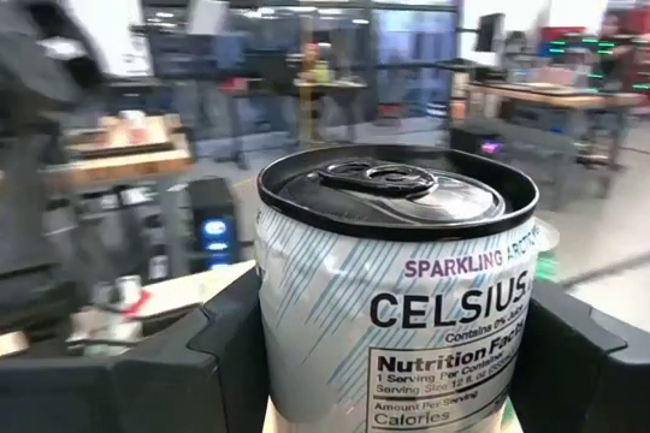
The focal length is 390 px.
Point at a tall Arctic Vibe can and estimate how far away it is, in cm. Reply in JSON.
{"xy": [396, 230], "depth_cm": 5.9}
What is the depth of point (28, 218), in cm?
40.3
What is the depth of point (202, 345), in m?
0.061
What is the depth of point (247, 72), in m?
3.651
